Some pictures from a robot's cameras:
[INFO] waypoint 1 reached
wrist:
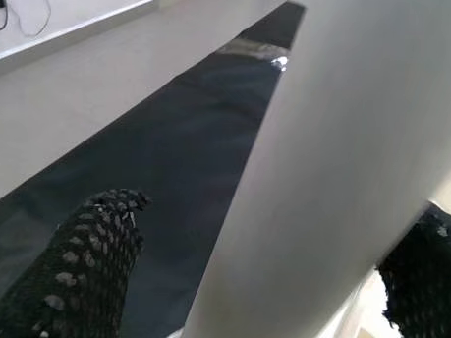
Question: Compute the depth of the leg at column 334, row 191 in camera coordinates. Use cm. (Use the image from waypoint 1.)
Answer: ~7.1 centimeters

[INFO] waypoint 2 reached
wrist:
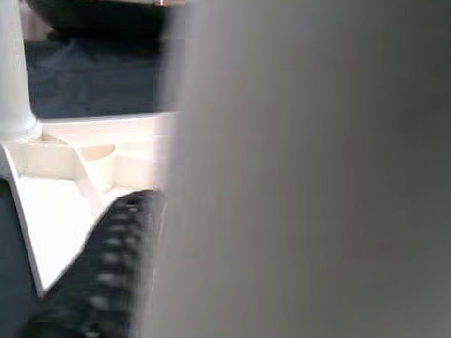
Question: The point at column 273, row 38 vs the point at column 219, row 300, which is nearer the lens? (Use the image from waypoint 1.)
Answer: the point at column 219, row 300

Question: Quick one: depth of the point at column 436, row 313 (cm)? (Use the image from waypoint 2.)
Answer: ~6.1 centimeters

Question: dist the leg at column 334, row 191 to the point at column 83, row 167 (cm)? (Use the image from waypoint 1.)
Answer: ~25.2 centimeters

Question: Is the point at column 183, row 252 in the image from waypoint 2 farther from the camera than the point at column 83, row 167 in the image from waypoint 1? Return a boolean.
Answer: false

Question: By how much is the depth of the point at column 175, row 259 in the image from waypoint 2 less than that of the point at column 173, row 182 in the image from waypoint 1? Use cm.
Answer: 23.1 centimeters

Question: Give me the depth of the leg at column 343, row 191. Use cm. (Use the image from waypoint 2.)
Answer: ~5.4 centimeters

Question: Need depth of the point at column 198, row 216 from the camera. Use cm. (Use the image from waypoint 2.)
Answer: ~6.3 centimeters

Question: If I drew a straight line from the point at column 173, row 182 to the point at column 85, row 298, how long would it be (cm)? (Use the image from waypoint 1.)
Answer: ~23.3 centimeters

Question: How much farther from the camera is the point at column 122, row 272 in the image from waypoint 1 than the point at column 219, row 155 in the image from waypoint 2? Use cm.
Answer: 2.4 centimeters

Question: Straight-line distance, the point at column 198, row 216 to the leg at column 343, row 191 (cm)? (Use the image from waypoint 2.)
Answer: ~2.3 centimeters

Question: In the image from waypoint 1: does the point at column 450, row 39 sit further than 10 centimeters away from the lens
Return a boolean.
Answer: false

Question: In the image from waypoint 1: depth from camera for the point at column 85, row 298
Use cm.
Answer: ~6.5 centimeters

